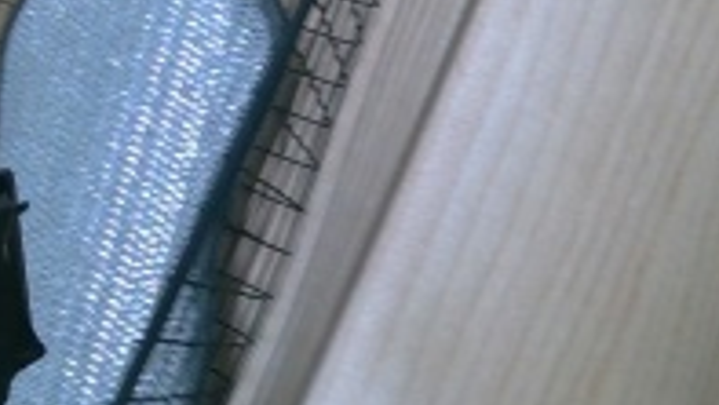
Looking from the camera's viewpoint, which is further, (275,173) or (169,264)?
(275,173)

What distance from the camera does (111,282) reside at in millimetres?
216

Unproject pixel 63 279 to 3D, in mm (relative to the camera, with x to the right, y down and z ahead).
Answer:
(-84, 22, 219)

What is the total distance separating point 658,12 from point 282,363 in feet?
0.47

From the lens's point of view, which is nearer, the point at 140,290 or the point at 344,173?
the point at 140,290

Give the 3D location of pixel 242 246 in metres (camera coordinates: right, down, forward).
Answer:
(-0.035, 0.013, 0.237)

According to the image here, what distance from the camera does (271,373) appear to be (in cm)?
23.0

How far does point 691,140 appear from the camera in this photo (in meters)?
0.22

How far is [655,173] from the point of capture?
0.719 feet

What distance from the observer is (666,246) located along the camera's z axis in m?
0.22

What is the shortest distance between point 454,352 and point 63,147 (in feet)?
0.41

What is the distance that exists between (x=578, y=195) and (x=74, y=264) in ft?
0.46

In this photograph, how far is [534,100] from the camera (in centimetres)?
22.8

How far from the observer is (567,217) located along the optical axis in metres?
0.22

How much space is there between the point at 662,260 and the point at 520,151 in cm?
4.7

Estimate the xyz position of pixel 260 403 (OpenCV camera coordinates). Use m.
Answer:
(-0.029, 0.058, 0.230)

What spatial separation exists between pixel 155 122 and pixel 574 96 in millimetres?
119

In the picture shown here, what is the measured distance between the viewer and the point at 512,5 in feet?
0.76

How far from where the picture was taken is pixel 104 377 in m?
0.21

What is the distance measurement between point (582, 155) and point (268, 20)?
0.10m
